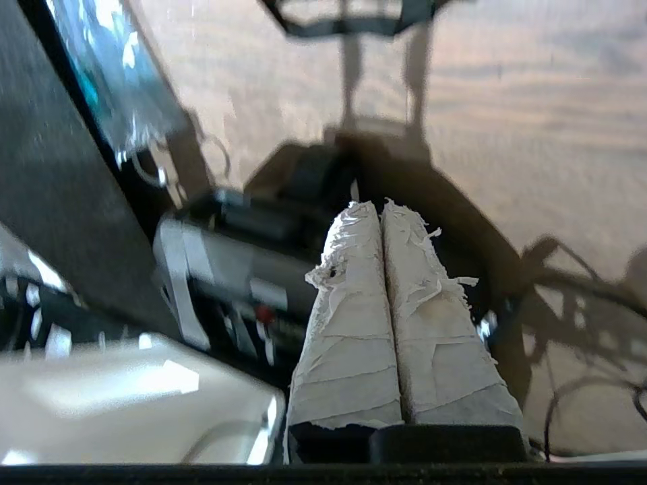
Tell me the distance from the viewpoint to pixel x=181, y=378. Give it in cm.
42.8cm.
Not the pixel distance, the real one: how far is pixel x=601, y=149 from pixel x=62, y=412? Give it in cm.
56.6cm.
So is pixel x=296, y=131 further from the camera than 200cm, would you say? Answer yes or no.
No.
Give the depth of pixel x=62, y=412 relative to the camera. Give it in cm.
30.5cm.
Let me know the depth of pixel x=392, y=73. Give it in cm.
54.2cm.
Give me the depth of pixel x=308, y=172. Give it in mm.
574mm.
